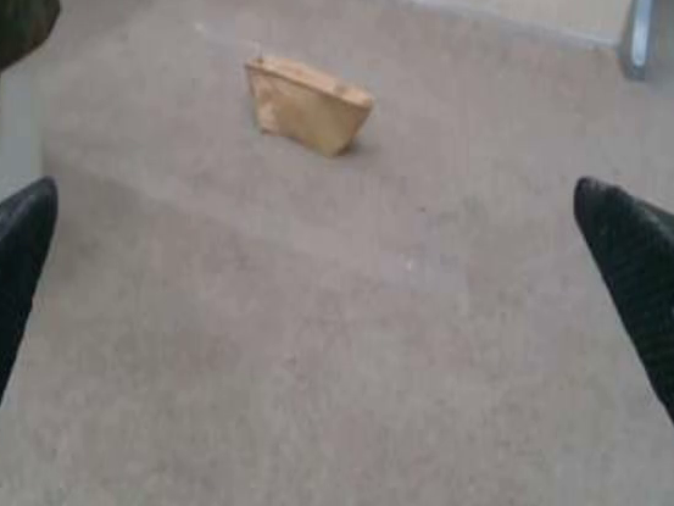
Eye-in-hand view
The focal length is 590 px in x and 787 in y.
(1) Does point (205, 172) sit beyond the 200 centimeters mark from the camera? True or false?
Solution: false
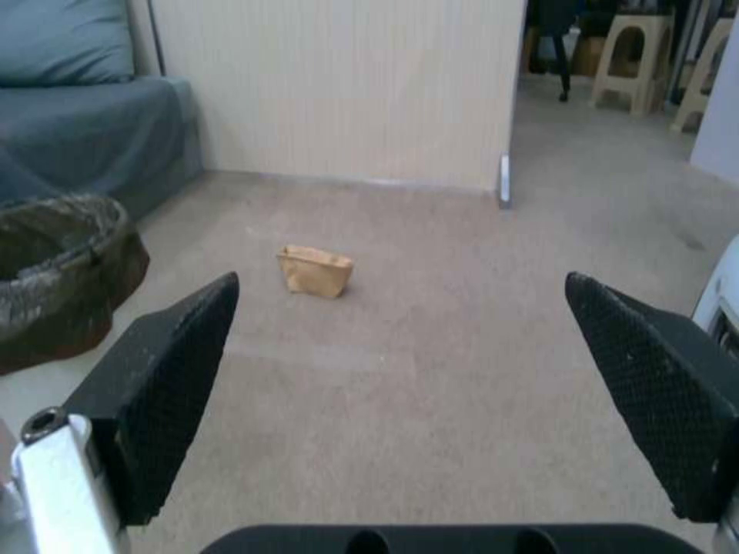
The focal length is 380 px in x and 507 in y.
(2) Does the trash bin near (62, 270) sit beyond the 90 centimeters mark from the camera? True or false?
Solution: false
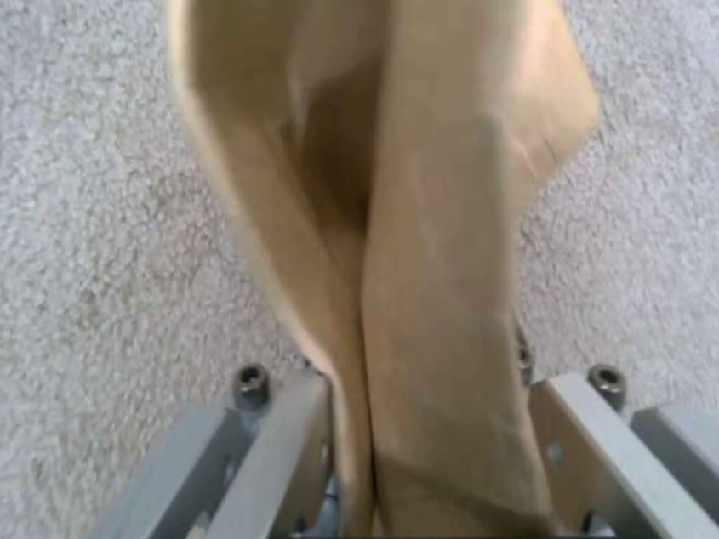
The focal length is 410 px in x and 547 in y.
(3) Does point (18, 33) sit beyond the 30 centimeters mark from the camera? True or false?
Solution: false
